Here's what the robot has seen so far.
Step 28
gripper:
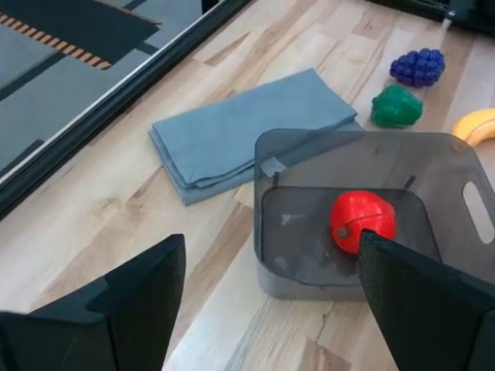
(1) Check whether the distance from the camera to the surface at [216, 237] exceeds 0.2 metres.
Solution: Yes.
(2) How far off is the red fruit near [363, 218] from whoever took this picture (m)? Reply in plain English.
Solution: 0.295 metres from the camera.
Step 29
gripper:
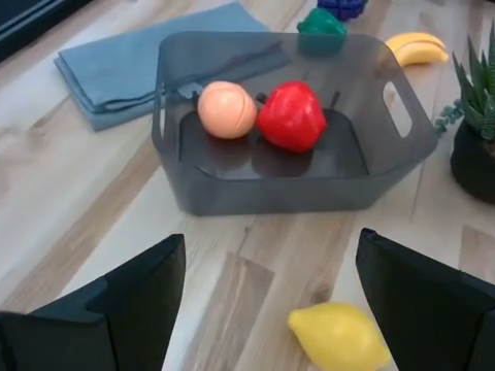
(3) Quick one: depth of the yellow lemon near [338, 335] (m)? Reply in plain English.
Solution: Roughly 0.197 metres from the viewpoint.
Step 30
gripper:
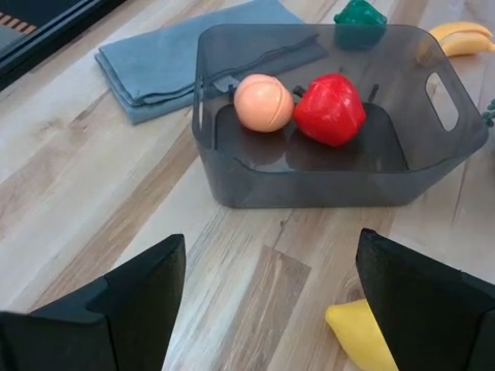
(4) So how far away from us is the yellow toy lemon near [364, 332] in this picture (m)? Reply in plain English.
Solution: Its depth is about 0.195 metres.
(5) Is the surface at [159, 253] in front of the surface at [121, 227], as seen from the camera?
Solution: Yes.
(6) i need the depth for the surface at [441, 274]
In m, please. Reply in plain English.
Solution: About 0.074 metres.
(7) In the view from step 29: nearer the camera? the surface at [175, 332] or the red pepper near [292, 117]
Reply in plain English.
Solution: Going with the surface at [175, 332].
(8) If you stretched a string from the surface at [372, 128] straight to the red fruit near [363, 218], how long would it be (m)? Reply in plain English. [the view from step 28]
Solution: I'd say 0.171 metres.
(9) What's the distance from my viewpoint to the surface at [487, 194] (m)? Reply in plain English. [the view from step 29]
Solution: Maybe 0.294 metres.
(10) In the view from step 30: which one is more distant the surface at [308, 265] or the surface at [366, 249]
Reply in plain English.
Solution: The surface at [308, 265], it's more distant.
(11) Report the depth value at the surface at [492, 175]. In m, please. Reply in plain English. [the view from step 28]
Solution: The surface at [492, 175] sits about 0.387 metres away.
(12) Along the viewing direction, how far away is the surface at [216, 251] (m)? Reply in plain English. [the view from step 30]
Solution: It's about 0.255 metres away.
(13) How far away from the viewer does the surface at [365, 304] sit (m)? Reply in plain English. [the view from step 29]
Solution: 0.247 metres.
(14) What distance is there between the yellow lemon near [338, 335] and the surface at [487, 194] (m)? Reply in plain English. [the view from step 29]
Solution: Approximately 0.200 metres.
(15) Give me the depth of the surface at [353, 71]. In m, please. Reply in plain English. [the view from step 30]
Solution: I'd estimate 0.324 metres.
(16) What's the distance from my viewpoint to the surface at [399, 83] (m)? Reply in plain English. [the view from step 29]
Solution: 0.274 metres.
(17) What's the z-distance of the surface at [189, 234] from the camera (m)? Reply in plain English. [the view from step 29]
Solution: 0.264 metres, roughly.
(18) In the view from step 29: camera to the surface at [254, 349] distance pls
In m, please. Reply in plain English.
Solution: That's 0.222 metres.
